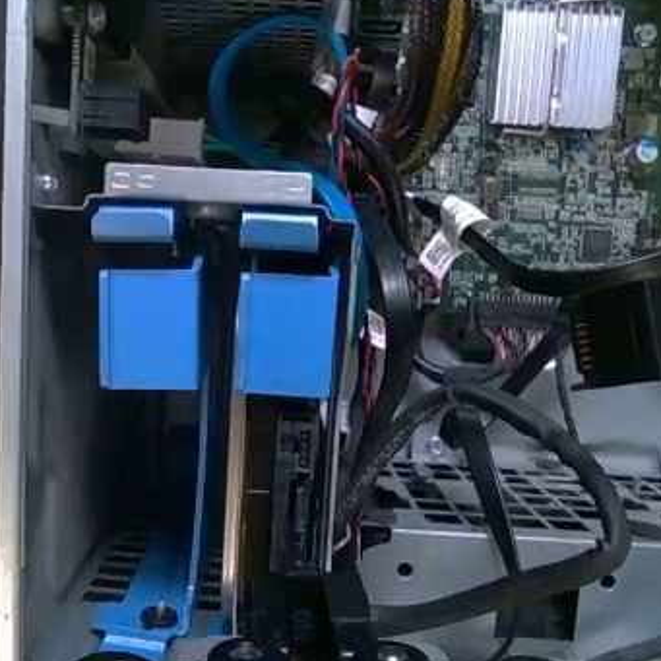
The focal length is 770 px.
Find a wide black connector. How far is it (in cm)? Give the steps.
Location: (623, 328)
Edges: (617, 286), (633, 382)
Span in pixels = sqrt((633 - 617)^2 + (382 - 286)^2) = 97 px
True span: about 1.3 cm
Distance = focal length * true span / span in pixels = 770 * 1.3 / 97 = 10.3 cm
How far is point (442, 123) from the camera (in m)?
0.227
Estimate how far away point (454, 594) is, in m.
0.229
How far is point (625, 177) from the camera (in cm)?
28.8
